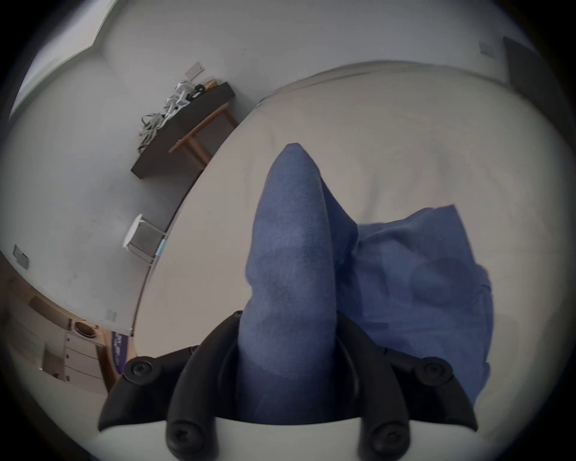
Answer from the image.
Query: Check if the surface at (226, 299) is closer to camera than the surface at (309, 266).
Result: no
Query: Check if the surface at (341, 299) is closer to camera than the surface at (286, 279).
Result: no
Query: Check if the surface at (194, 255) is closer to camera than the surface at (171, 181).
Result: yes
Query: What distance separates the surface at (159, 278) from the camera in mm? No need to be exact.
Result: The depth is 303 millimetres.
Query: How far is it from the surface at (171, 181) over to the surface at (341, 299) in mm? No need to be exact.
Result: About 1897 millimetres apart.
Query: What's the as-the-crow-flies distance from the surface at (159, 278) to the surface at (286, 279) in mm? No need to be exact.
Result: It comes to 383 millimetres.
